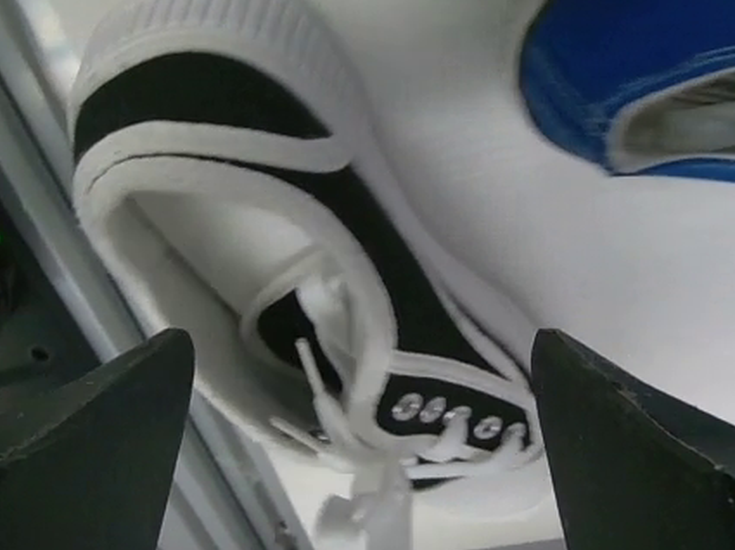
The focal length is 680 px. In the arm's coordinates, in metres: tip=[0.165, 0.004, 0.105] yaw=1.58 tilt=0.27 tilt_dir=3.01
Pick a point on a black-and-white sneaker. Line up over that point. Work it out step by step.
Black-and-white sneaker: pixel (232, 177)
Spot straight below the gripper: (358, 307)
Error right in the picture ~ -0.027 m
Error up in the picture ~ 0.031 m
Picture right, in the arm's axes = (cos(yaw), sin(yaw)) = (cos(1.58), sin(1.58)) = (-0.009, 1.000)
Picture up, in the arm's axes = (-sin(yaw), cos(yaw)) = (-1.000, -0.009)
Move = error right * picture right + error up * picture up = -0.027 * (-0.009, 1.000) + 0.031 * (-1.000, -0.009) = (-0.031, -0.027) m
Goal = tip + move = (0.165, 0.004) + (-0.031, -0.027) = (0.134, -0.023) m
Length of the move = sqrt((-0.031)**2 + (-0.027)**2) = 0.041 m
Lined up already (within 0.02 m)? 0.041 >= 0.02, so no
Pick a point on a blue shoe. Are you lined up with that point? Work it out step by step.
Blue shoe: pixel (675, 59)
Spot straight below the gripper: (358, 307)
Error right in the picture ~ 0.069 m
Error up in the picture ~ 0.052 m
Picture right, in the arm's axes = (cos(yaw), sin(yaw)) = (cos(1.58), sin(1.58)) = (-0.009, 1.000)
Picture up, in the arm's axes = (-sin(yaw), cos(yaw)) = (-1.000, -0.009)
Move = error right * picture right + error up * picture up = 0.069 * (-0.009, 1.000) + 0.052 * (-1.000, -0.009) = (-0.053, 0.069) m
Goal = tip + move = (0.165, 0.004) + (-0.053, 0.069) = (0.112, 0.073) m
Length of the move = sqrt((-0.053)**2 + 0.069**2) = 0.087 m
Lined up (within 0.02 m)? 0.087 >= 0.02, so no
